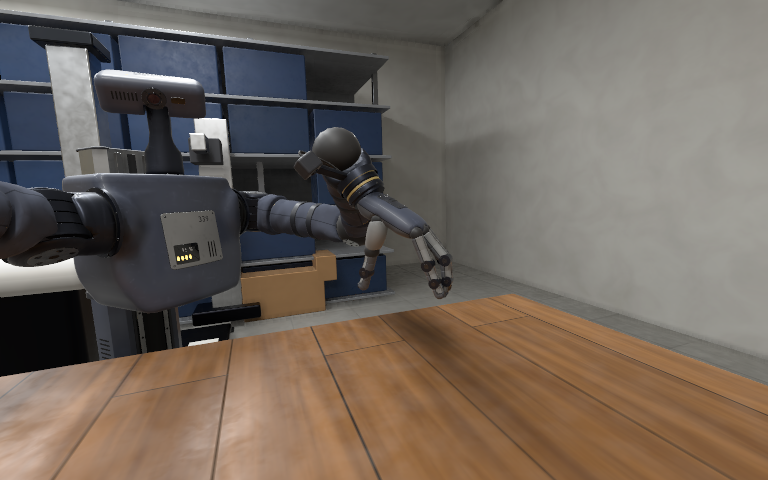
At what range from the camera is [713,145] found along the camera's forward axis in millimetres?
2349

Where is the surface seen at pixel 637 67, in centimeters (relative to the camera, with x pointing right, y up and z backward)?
(205.6, 139.9, -276.3)

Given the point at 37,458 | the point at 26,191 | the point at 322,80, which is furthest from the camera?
the point at 322,80

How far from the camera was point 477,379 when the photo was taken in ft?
1.51

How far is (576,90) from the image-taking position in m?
3.29

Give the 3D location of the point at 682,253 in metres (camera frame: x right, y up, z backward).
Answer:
(2.250, -0.102, -2.568)

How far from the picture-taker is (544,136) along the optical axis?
3.68 metres

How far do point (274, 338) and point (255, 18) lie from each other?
16.383 ft

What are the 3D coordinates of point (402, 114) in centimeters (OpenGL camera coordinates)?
(28.4, 192.5, -522.7)

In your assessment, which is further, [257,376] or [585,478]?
[257,376]

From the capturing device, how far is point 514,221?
4.21 meters

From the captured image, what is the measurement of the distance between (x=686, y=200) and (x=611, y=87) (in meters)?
1.16

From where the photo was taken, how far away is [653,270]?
9.074ft

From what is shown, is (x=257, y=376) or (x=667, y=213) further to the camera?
(x=667, y=213)

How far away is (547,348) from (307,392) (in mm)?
376

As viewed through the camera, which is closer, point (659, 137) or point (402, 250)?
point (659, 137)

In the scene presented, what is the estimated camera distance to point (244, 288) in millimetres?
3084

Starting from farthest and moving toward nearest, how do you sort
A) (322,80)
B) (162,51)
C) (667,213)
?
(322,80) > (162,51) > (667,213)

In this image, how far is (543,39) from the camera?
3599mm

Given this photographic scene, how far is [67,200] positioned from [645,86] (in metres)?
3.58

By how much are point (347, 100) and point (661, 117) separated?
134.65 inches

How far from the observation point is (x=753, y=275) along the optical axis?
220.9cm

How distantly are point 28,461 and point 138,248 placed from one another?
1.245 ft
